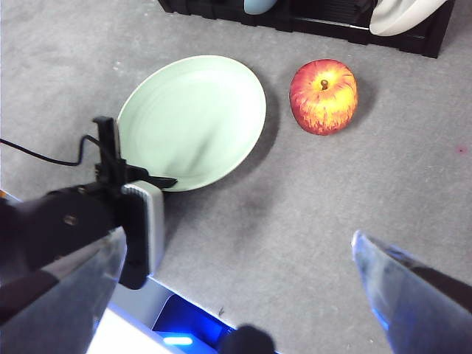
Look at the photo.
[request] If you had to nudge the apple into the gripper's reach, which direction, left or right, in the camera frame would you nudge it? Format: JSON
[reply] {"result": "left"}
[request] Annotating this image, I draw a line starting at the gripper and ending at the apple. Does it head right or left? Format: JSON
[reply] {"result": "right"}
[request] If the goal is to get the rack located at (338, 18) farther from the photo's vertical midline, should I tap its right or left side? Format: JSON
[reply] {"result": "left"}
